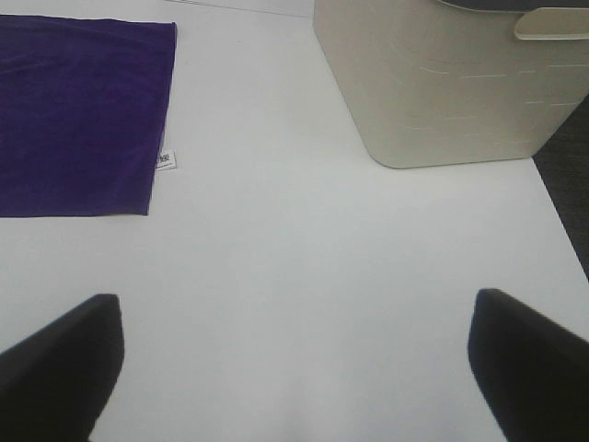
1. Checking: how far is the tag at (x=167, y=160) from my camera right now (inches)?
17.8in
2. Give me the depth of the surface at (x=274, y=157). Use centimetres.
47.0cm
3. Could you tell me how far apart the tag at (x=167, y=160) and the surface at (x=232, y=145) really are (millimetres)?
67mm
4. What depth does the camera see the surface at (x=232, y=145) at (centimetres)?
47.4cm
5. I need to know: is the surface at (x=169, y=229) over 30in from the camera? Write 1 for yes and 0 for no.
0
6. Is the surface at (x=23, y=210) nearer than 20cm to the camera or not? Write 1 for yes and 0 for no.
0
